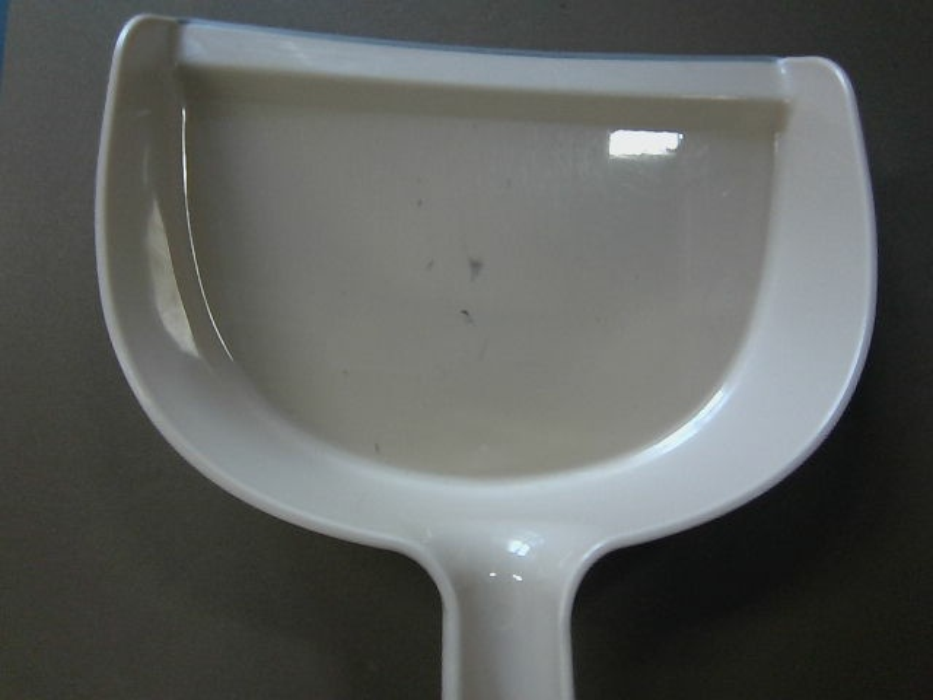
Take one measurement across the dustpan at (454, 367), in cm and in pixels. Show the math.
Physical size: about 21.9 cm
Opposite edges: (113, 346), (850, 392)
Apparent size = sqrt((850 - 113)^2 + (392 - 346)^2) = 738 px
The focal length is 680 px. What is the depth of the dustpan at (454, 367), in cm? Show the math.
Depth = focal length * physical size / apparent size = 680 * 21.9 / 738 = 20.2 cm
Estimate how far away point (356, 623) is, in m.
0.21
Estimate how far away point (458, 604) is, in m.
0.19
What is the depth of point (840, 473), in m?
0.23
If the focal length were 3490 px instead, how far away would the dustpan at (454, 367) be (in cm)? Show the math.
Depth = focal length * physical size / apparent size = 3490 * 21.9 / 738 = 103.6 cm
